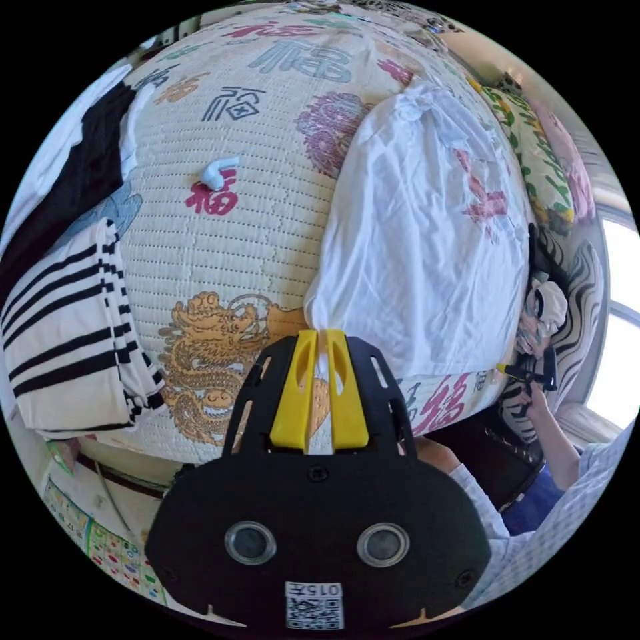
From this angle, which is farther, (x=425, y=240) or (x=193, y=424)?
(x=425, y=240)

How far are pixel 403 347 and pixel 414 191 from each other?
0.583 feet

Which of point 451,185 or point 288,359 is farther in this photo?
point 451,185

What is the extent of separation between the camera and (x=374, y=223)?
0.157 metres

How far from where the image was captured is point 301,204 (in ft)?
0.433

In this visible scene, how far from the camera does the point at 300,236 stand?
140 mm

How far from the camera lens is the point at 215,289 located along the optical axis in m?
0.129

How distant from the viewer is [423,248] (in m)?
0.182

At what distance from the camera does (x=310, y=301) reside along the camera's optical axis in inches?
5.79

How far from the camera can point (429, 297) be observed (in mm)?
199

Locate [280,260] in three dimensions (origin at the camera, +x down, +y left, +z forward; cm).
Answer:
(-5.3, 3.3, 14.0)

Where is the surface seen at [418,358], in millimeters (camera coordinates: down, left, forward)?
(37, -115, 204)

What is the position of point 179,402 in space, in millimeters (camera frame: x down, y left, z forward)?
(67, 128, 129)

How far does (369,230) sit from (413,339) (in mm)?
123

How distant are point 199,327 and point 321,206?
140 mm

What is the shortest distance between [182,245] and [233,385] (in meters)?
0.123

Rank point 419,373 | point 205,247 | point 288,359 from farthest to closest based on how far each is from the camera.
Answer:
point 419,373
point 205,247
point 288,359

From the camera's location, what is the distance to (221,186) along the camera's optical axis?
0.104 meters

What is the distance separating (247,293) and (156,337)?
0.291 ft

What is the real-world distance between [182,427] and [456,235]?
15.26 inches

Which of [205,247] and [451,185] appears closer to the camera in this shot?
[205,247]

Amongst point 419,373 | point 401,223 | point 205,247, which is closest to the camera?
point 205,247

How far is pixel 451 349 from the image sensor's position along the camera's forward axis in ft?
0.747
